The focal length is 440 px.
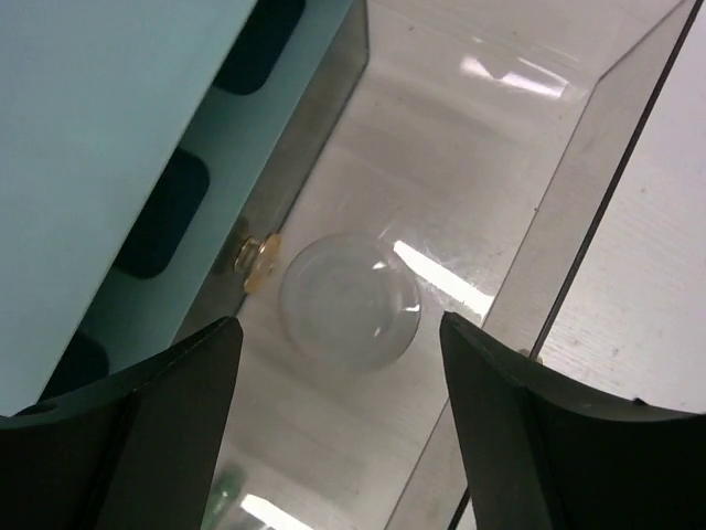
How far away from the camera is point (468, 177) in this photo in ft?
1.007

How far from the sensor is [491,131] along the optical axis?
0.310 m

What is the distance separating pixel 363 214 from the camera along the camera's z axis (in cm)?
30.9

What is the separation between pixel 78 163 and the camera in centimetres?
15.4

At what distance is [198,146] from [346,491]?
23.3 centimetres

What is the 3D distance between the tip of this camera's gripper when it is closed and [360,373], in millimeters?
156

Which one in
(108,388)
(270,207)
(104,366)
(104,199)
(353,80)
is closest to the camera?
(108,388)

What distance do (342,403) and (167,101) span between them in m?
0.214

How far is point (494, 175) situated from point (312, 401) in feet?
0.660

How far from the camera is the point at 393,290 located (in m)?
0.301

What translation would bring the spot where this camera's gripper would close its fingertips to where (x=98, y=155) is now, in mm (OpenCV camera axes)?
(-86, -60, 5)

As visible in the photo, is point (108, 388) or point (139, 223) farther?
point (139, 223)

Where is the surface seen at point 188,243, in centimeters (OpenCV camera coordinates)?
(-8.5, -1.3, 22.2)

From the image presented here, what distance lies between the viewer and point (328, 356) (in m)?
0.299

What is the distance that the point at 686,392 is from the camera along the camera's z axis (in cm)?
28.2

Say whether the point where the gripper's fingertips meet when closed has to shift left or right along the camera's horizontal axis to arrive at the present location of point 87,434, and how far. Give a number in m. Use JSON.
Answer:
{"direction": "left", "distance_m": 0.035}

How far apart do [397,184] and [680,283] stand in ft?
0.662

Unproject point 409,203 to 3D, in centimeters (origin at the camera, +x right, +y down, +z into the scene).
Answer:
(3.8, -4.5, 30.7)

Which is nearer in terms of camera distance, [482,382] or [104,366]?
[482,382]

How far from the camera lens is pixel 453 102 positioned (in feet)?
1.030

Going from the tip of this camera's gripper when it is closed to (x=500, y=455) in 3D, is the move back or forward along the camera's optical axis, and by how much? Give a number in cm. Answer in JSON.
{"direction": "back", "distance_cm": 6.0}

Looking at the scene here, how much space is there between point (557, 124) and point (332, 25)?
0.176m

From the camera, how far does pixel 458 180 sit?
1.008 ft

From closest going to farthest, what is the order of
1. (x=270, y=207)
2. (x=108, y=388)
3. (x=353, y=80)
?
(x=108, y=388)
(x=270, y=207)
(x=353, y=80)

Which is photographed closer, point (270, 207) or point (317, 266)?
point (270, 207)

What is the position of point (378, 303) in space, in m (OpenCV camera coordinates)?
(0.016, 0.024, 0.301)

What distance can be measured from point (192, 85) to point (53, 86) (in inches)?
2.08
